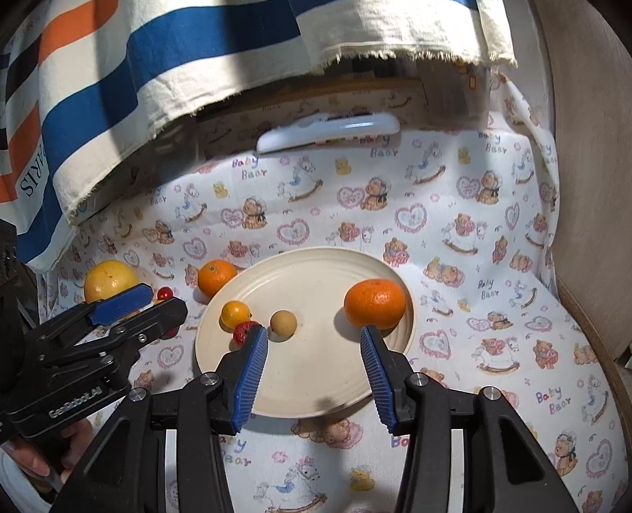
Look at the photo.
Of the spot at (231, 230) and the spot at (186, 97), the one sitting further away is the spot at (231, 230).
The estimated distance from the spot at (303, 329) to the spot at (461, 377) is fourteen centimetres.
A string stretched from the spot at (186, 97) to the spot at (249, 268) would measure nineteen centimetres.
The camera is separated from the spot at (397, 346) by eighteen centimetres.
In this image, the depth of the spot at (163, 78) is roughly fourteen centimetres.
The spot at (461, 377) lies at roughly sixteen centimetres from the camera.
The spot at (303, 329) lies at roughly twenty-two centimetres from the camera.
